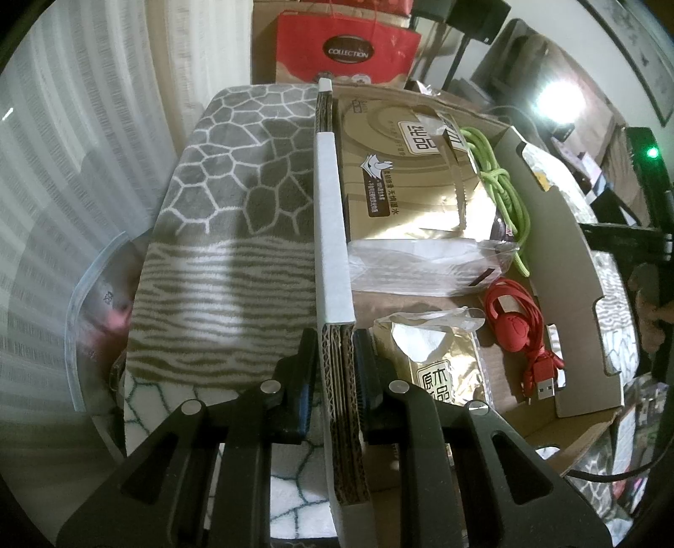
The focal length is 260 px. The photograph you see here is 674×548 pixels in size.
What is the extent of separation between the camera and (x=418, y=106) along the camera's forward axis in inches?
5.74

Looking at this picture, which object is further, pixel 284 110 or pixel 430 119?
pixel 284 110

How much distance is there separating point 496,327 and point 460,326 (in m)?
0.038

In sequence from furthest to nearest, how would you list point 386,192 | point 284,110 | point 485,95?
point 485,95 → point 284,110 → point 386,192

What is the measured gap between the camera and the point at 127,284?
0.370 meters

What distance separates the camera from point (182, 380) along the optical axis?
0.110m

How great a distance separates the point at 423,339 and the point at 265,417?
0.076m

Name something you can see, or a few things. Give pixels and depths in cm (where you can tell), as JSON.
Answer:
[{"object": "green cable", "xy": [506, 186]}, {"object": "red USB cable", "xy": [518, 325]}, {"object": "cardboard box", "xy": [331, 236], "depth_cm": 8.6}]

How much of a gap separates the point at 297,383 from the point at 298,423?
1.5 cm

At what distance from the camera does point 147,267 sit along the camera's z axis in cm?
13.4

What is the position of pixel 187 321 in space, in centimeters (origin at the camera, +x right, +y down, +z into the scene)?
(-8.2, 2.8, 12.5)

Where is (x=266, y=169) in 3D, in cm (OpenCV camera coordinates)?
(-5.2, -7.7, 18.1)

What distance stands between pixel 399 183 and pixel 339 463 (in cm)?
10.8

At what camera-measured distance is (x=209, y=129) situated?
19.7cm

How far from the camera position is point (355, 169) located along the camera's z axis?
11.1 cm

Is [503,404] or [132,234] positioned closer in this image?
[503,404]

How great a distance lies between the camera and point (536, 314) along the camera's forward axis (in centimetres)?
12.2

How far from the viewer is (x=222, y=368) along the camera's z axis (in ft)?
0.387
